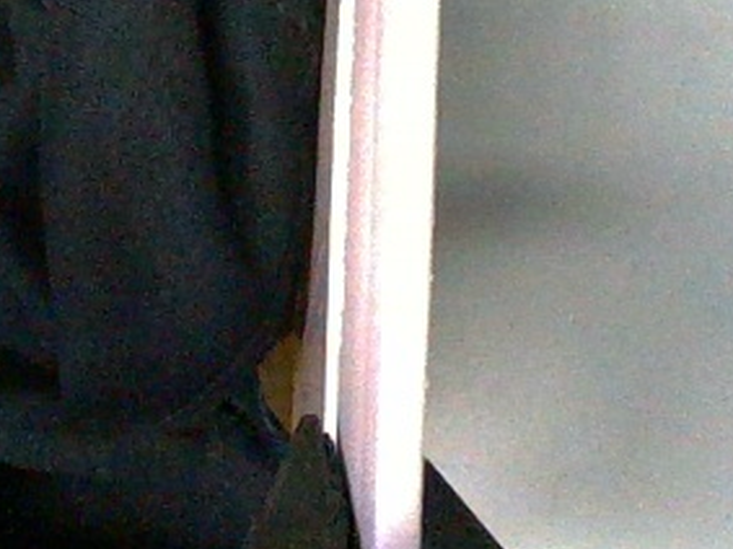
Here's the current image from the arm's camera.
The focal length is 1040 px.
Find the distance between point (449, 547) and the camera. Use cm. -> Depth: 8.1 centimeters.
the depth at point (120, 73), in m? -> About 0.167 meters from the camera.
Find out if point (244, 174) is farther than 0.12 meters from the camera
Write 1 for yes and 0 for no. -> 1
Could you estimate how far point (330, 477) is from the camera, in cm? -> Depth: 8.9 centimeters.
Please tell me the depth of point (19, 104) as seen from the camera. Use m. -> 0.221 meters or so.
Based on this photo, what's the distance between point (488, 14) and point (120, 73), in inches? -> About 6.7 inches apart.
